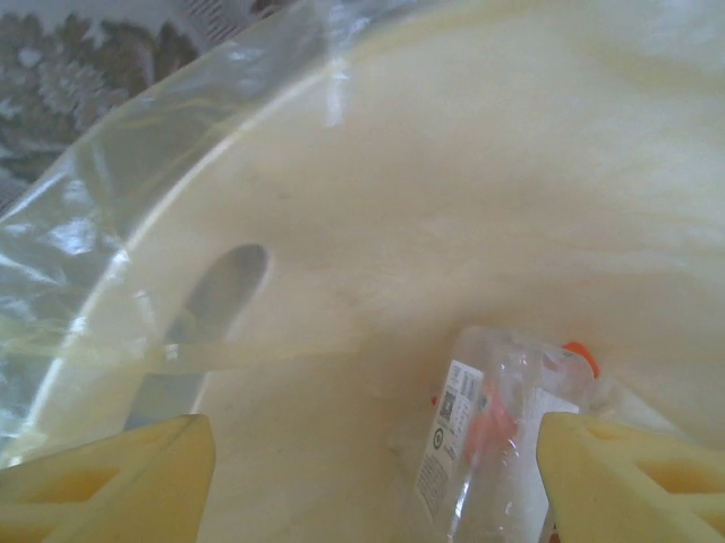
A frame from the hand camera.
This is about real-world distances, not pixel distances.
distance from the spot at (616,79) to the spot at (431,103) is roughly 4.4cm
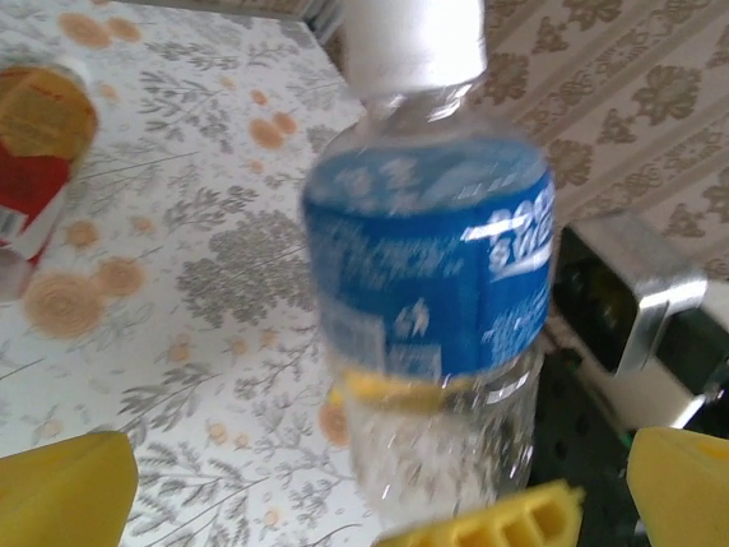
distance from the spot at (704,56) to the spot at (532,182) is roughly 57.5cm
